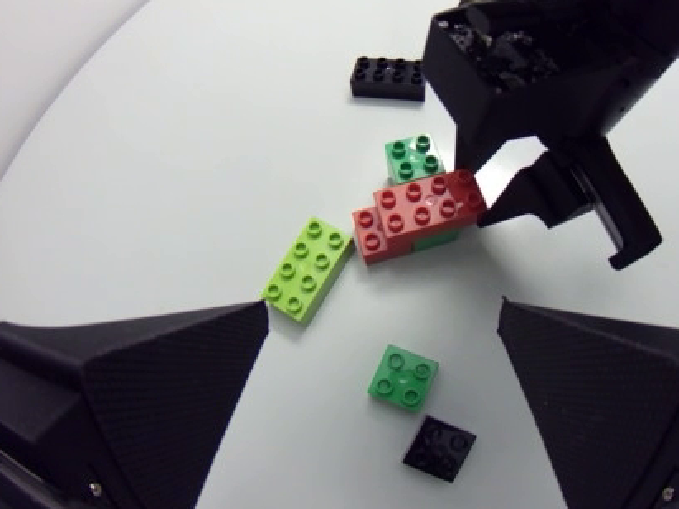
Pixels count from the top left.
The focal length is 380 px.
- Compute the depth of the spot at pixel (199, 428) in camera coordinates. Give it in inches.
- 2.9 inches
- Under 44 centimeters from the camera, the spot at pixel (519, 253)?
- yes
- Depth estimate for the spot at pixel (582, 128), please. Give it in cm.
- 12.3 centimeters
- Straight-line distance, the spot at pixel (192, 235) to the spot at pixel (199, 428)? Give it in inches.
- 9.0 inches
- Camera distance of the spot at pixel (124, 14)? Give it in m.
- 0.463 meters
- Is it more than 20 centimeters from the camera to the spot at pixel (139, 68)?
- yes
